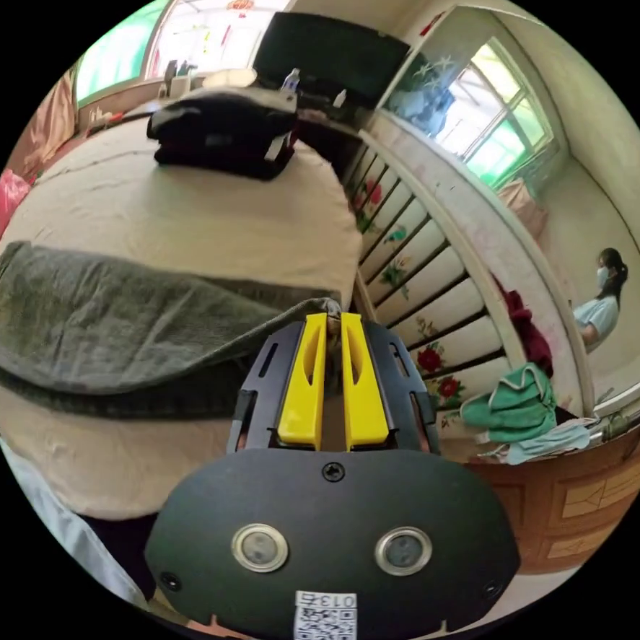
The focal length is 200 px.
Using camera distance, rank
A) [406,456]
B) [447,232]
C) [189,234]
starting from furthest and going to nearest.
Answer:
[447,232], [189,234], [406,456]

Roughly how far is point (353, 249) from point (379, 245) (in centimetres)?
56.3

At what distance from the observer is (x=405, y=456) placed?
4.6 cm

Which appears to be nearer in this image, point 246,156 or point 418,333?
point 246,156

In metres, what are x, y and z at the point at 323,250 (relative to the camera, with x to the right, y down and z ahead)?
(0.006, -0.126, 0.353)

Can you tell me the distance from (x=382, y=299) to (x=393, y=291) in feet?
0.261

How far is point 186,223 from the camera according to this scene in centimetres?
28.8

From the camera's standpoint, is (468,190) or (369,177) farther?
(369,177)

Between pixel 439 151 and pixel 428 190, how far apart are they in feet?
0.607

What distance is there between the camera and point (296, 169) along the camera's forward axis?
459mm

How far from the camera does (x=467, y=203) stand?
1.608 feet

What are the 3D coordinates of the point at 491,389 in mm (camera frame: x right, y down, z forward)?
(468, 193, 415)

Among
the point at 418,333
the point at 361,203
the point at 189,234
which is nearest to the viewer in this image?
the point at 189,234

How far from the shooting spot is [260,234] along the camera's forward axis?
321mm

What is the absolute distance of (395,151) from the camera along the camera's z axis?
2.363 ft

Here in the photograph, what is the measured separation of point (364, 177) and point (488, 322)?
36.14 inches

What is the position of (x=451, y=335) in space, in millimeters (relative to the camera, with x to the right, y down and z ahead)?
(415, 49, 557)

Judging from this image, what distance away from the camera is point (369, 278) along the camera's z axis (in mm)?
949

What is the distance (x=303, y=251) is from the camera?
33.4cm

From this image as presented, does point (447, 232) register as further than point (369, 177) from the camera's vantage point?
No

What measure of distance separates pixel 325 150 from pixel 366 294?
0.836 meters

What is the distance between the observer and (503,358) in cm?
38.9

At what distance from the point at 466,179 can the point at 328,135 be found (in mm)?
728
